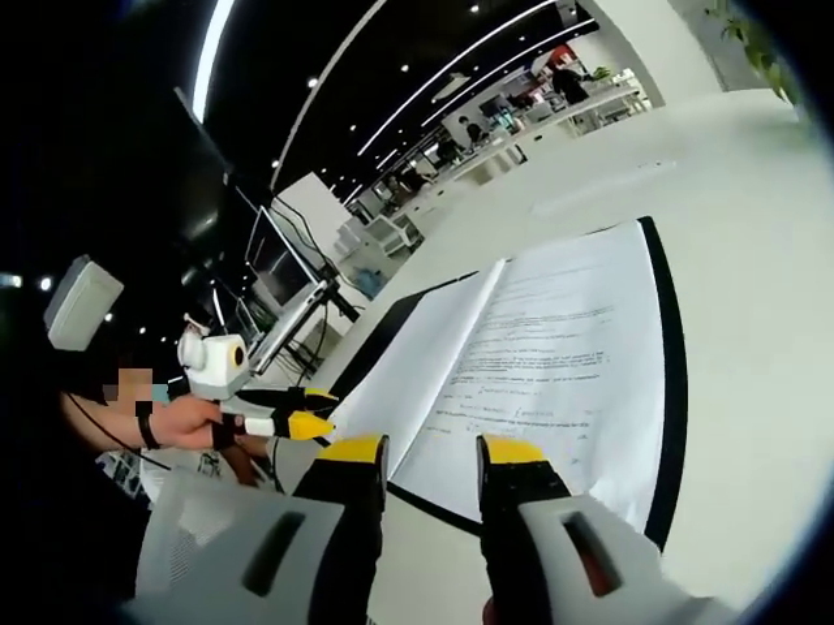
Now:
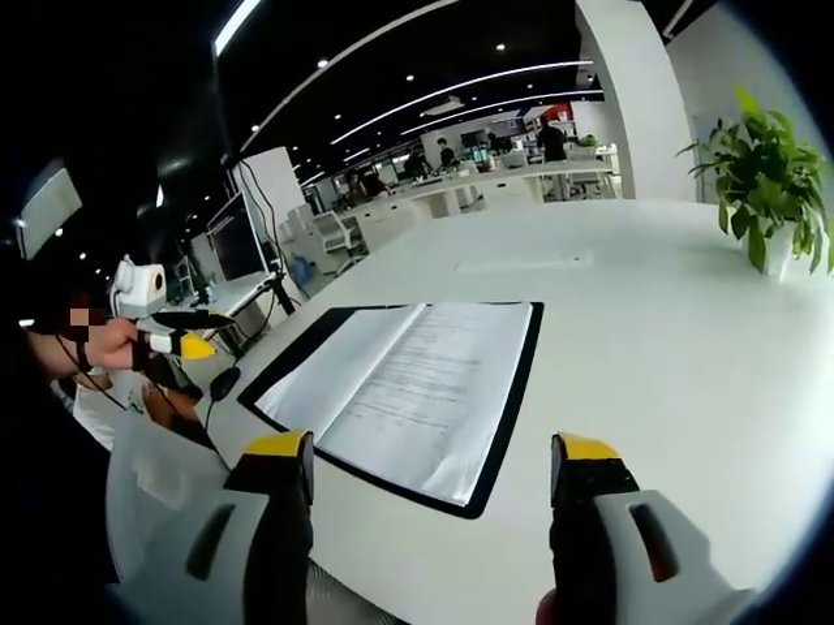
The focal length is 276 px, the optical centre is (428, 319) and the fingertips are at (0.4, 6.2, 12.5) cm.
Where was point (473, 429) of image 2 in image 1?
[629, 420]
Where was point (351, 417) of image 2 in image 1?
[435, 434]
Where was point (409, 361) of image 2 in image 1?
[504, 335]
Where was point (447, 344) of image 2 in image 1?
[551, 298]
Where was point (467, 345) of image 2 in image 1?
[580, 292]
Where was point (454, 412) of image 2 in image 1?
[592, 396]
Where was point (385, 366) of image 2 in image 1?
[470, 350]
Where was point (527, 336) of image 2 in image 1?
[652, 259]
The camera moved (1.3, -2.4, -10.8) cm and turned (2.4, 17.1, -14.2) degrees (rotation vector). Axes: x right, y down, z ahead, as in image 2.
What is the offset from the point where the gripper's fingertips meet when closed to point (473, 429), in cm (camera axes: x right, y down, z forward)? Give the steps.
Same point in image 1: (629, 420)
Lens distortion: too large to triangulate
Depth by eye ≈ 24.0 cm
Right of the camera ≈ 4.2 cm
Down from the camera ≈ 10.2 cm
From the fingertips = (right, down, depth) - fingertips = (4.2, 10.2, 24.0) - (0.4, 6.2, 12.5) = (3.8, 4.0, 11.5) cm
Between the fingers? no
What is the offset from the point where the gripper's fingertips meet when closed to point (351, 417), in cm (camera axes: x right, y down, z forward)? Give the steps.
Same point in image 1: (435, 434)
Lens distortion: too large to triangulate
Depth by eye ≈ 29.8 cm
Right of the camera ≈ -9.0 cm
Down from the camera ≈ 11.5 cm
From the fingertips = (right, down, depth) - fingertips = (-9.0, 11.5, 29.8) - (0.4, 6.2, 12.5) = (-9.4, 5.3, 17.3) cm
Between the fingers? no
